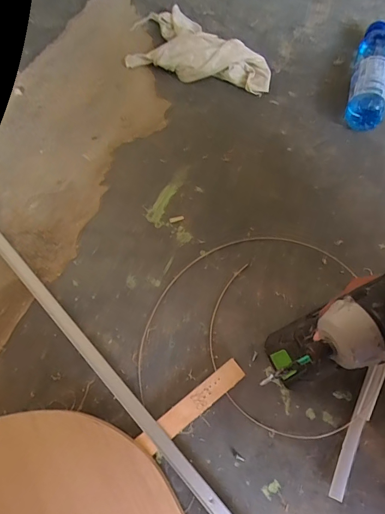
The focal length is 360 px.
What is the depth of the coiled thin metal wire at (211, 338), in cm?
50.7
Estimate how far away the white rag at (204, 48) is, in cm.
63.3
